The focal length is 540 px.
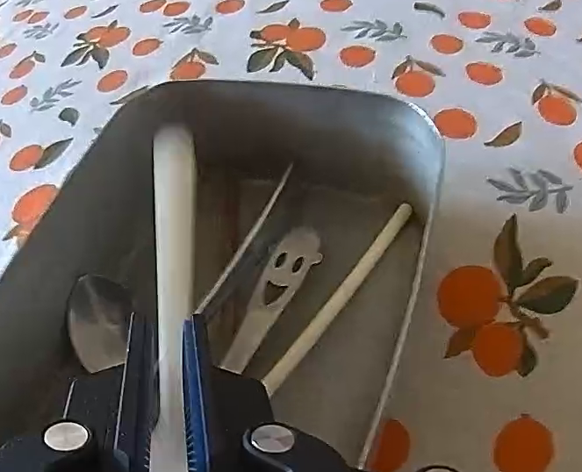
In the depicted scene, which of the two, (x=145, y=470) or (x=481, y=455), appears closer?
(x=145, y=470)

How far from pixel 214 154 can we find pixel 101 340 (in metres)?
0.092

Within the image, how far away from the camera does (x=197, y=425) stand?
3.35 inches

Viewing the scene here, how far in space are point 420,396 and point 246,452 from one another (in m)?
0.105

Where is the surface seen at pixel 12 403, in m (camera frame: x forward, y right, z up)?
(0.162, -0.092, -0.060)

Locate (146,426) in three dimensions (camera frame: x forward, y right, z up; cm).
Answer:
(8.3, -2.3, -3.2)

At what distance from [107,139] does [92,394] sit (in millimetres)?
124

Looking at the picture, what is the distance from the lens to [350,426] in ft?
0.543

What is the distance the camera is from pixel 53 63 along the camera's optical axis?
337 millimetres

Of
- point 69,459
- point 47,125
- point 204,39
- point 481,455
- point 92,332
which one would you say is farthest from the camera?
point 204,39

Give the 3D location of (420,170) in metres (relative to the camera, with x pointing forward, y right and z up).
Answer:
(0.188, 0.046, 0.022)

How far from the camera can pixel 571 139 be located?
227 millimetres

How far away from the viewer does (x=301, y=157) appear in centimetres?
21.4

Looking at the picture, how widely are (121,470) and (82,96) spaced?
0.278 meters

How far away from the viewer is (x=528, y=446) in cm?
15.3

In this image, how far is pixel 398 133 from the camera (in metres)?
0.184

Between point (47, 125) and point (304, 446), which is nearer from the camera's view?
point (304, 446)

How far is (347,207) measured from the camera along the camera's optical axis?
218 millimetres

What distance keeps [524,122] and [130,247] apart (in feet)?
0.621

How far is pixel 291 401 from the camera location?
0.568 feet

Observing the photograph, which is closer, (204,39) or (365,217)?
(365,217)

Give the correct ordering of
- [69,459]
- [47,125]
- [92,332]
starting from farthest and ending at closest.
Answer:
1. [47,125]
2. [92,332]
3. [69,459]

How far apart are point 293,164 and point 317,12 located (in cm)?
15.1
